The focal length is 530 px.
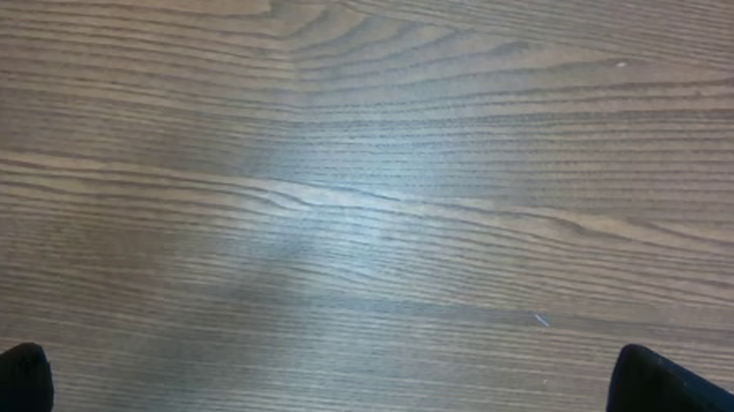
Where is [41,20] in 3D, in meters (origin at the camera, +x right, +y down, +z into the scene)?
(-0.211, -0.120, 0.319)

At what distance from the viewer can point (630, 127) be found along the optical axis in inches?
15.71

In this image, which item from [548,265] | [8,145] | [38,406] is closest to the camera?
[38,406]

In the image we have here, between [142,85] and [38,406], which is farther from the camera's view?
[142,85]

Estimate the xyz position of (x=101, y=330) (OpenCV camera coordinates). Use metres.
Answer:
(-0.166, 0.078, 0.319)

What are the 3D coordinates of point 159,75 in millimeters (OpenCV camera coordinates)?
(-136, -86, 333)

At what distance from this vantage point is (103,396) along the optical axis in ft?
1.042

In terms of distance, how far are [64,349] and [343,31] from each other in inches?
10.80

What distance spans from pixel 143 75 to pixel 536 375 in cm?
33.3

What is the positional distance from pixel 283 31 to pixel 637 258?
0.977 ft

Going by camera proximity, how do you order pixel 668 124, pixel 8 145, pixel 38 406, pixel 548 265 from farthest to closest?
pixel 668 124 > pixel 548 265 > pixel 8 145 > pixel 38 406

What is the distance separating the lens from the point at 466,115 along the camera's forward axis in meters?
0.374

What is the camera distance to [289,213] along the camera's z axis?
1.135ft

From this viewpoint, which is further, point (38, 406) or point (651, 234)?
point (651, 234)

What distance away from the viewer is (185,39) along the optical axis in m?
0.337

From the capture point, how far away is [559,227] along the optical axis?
384 millimetres

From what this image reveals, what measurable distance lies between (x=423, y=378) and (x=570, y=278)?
4.96 inches

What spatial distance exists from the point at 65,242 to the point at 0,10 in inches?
6.14

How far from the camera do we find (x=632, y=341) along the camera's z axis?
39.1 cm

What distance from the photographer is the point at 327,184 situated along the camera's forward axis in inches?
13.85

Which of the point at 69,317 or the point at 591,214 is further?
the point at 591,214

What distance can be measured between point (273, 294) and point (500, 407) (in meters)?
0.173

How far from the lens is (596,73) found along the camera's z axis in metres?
0.396
